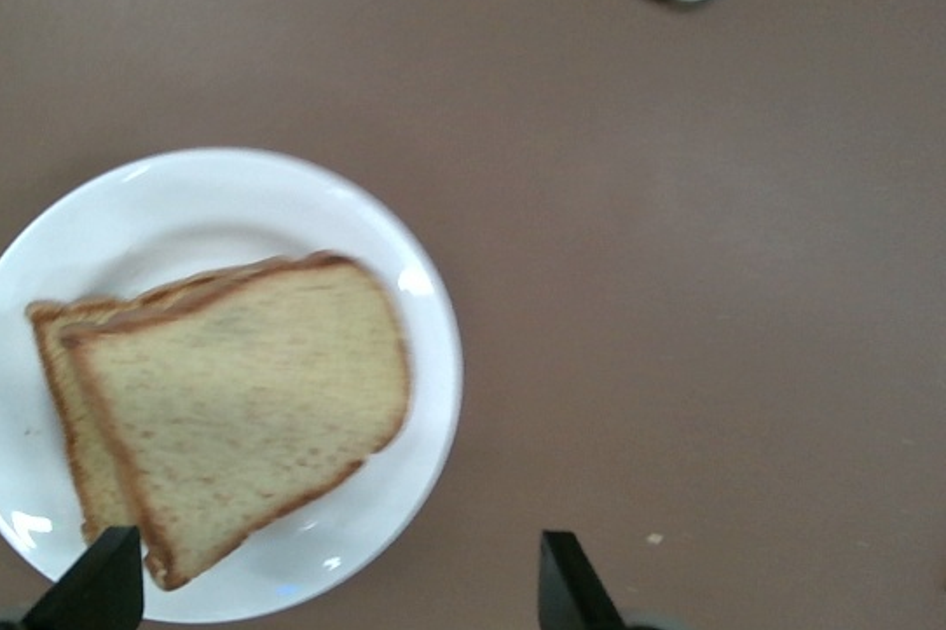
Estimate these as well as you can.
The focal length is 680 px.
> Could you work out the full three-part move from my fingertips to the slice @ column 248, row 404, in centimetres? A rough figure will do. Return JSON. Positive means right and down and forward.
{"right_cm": -5, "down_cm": 0, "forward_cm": 13}
